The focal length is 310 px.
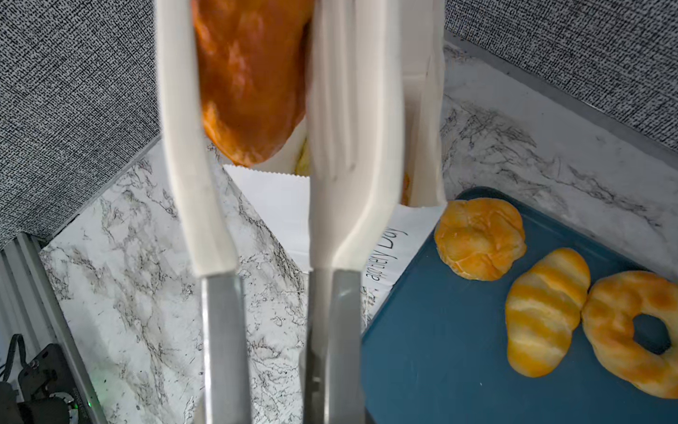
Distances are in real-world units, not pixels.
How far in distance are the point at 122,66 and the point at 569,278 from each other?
64.8 cm

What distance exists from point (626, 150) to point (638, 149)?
0.012m

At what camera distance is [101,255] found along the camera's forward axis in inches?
17.42

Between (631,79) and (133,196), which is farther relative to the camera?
(133,196)

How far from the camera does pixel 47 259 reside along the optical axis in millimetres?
448

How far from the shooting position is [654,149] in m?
0.440

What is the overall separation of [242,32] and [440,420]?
1.258ft

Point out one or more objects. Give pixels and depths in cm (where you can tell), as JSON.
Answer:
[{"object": "ridged roll", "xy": [544, 309], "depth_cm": 34.1}, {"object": "dark-teal tray", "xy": [481, 412], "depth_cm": 34.4}, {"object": "knot roll", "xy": [479, 237], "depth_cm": 35.8}, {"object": "ring pastry", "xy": [656, 334]}]

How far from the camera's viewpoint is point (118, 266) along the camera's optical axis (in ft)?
1.426

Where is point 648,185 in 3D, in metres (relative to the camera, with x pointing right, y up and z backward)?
(0.339, 0.026, -0.419)

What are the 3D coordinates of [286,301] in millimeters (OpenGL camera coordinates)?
(-72, -109, -400)

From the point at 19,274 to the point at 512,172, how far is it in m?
0.763

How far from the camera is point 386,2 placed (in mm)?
65

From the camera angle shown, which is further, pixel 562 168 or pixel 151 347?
pixel 562 168

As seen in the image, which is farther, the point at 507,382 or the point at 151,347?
the point at 151,347

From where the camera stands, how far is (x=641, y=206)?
41.2 centimetres

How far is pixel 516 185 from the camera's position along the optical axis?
0.431m

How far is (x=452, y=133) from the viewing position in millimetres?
462
